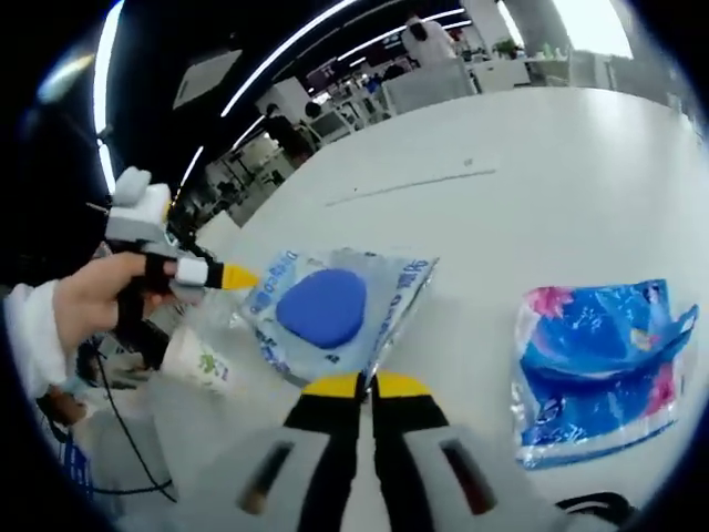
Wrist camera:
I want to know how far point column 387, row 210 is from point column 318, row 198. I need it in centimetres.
22.5 cm

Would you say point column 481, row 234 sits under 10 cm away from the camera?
no

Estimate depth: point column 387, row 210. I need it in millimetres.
302 mm

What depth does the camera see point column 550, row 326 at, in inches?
3.9 in

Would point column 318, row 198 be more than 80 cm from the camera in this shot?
no

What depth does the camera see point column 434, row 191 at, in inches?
11.0 in

